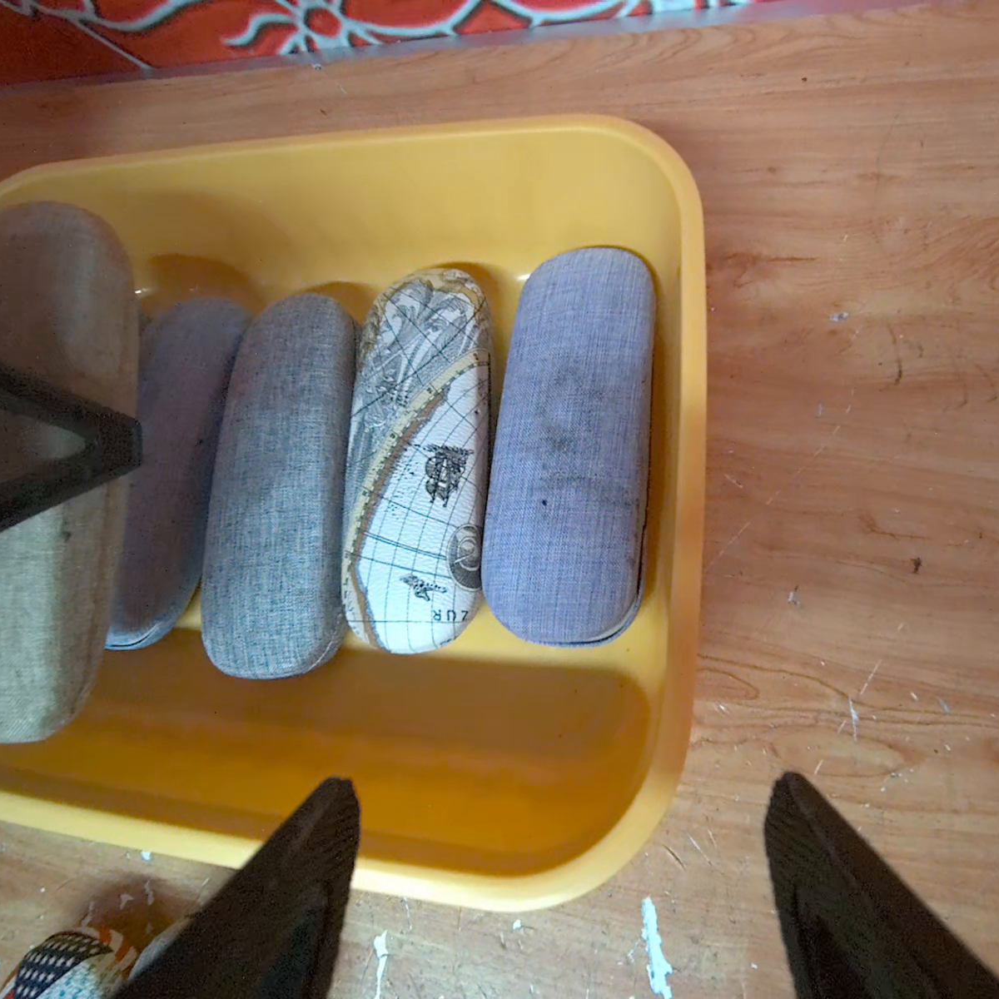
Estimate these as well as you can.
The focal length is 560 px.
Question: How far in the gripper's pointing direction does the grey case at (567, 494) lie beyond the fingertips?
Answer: About 12.4 cm

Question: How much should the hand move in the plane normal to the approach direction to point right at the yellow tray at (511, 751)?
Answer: 2.3 cm to the left; 9.8 cm down

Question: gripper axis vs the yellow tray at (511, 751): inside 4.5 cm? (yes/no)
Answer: No

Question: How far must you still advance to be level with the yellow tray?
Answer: About 9.3 cm

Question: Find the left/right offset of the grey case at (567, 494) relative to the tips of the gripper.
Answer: 0.1 cm to the left

